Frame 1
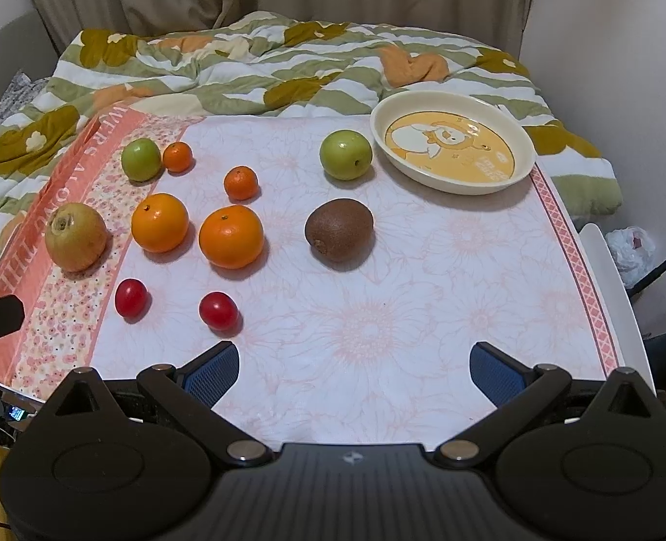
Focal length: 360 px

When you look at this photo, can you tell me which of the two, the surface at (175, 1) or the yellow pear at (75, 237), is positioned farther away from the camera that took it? The surface at (175, 1)
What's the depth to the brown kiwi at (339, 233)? Approximately 29.7 centimeters
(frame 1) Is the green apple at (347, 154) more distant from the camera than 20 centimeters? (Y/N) Y
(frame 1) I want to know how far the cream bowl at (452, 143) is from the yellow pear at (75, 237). Approximately 43.6 centimeters
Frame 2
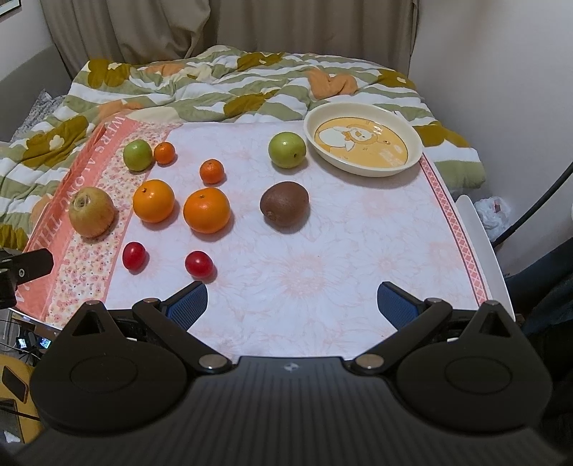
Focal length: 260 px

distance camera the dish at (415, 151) Approximately 39.6 centimeters
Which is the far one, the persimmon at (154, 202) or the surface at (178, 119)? The surface at (178, 119)
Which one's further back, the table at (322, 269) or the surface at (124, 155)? The surface at (124, 155)
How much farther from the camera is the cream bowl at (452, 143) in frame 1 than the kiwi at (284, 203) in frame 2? 10.5 centimeters
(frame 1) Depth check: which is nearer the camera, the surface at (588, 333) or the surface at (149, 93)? The surface at (588, 333)
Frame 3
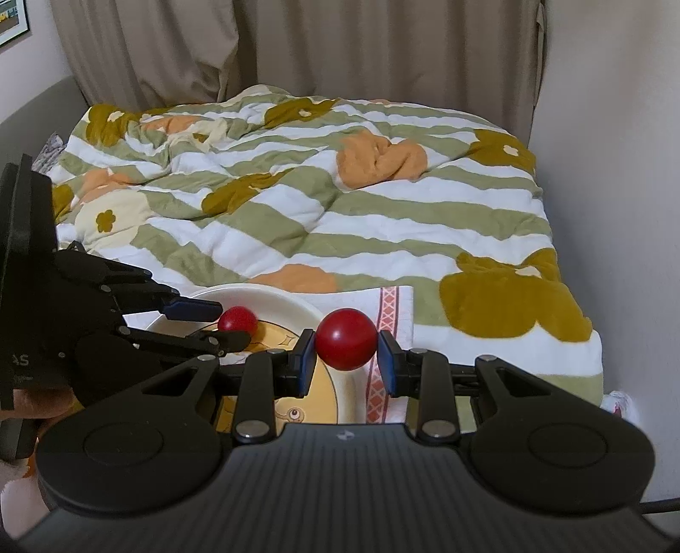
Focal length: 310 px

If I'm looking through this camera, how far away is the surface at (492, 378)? Approximately 7.6 centimeters
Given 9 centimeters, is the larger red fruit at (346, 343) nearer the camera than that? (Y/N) N
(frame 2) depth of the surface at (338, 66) Approximately 109.5 centimeters
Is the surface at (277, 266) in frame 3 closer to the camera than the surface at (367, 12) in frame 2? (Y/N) Y
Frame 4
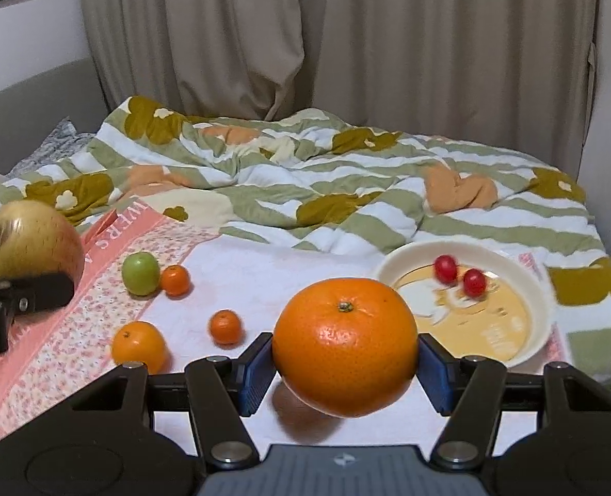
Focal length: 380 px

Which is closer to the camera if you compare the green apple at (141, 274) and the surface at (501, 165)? The green apple at (141, 274)
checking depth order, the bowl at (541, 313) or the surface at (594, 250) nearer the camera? The bowl at (541, 313)
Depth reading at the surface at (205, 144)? Approximately 116.4 centimeters
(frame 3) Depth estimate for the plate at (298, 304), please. Approximately 24.2 centimeters
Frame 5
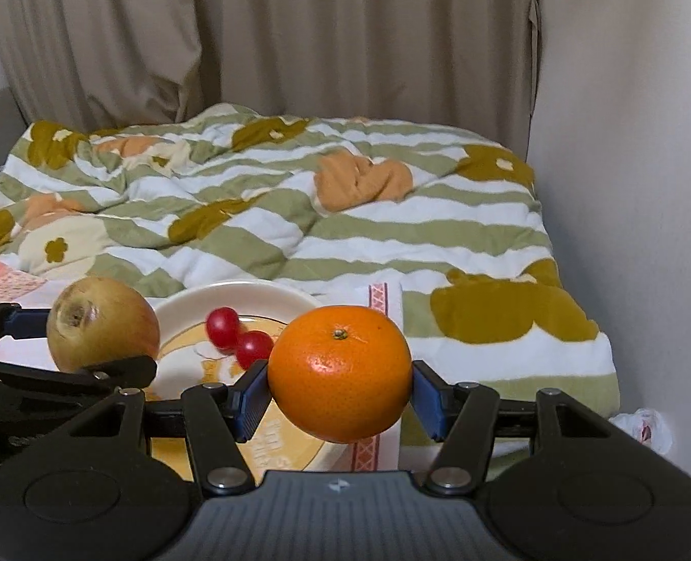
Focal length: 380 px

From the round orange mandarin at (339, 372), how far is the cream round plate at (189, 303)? Approximately 23.1 centimeters
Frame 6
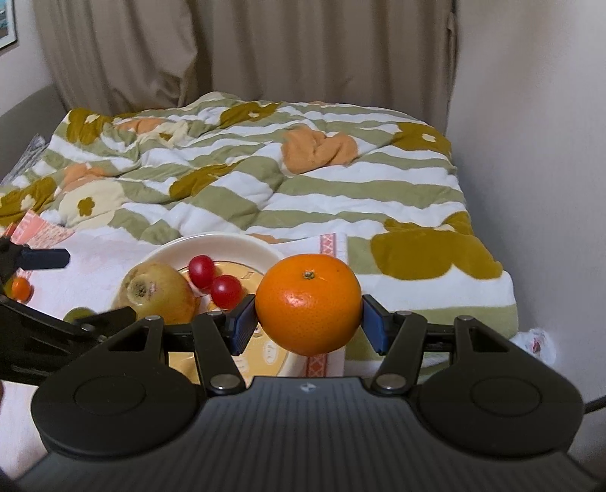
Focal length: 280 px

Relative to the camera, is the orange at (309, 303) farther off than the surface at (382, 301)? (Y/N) N
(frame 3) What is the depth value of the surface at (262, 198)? Approximately 60.5 centimeters
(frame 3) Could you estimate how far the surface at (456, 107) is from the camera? Approximately 111.0 centimeters
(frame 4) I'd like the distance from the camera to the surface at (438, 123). Approximately 139.9 centimeters
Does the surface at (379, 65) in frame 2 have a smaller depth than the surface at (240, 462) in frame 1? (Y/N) N
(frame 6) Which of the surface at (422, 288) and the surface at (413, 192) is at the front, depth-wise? The surface at (422, 288)
